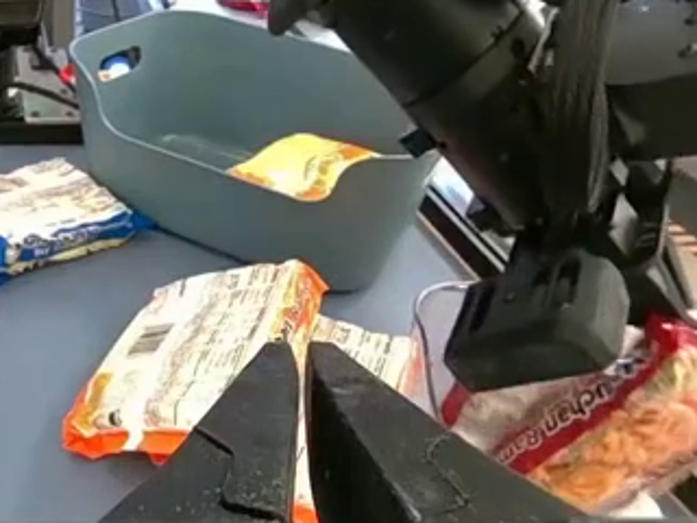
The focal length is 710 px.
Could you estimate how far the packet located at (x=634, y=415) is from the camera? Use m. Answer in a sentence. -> The packet located at (x=634, y=415) has a depth from the camera of 0.30 metres.
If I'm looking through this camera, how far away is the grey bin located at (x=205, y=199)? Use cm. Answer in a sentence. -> Along the camera's viewing axis, the grey bin located at (x=205, y=199) is 48 centimetres out.
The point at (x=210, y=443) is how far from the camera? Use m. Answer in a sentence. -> The camera is separated from the point at (x=210, y=443) by 0.07 metres.
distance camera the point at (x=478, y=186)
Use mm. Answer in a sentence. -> Seen from the camera, the point at (x=478, y=186) lies at a depth of 274 millimetres.
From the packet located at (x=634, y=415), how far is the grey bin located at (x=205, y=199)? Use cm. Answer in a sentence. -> In the real scene, the packet located at (x=634, y=415) and the grey bin located at (x=205, y=199) are separated by 30 centimetres, point to point.
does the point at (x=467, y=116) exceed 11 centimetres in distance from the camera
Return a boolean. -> True
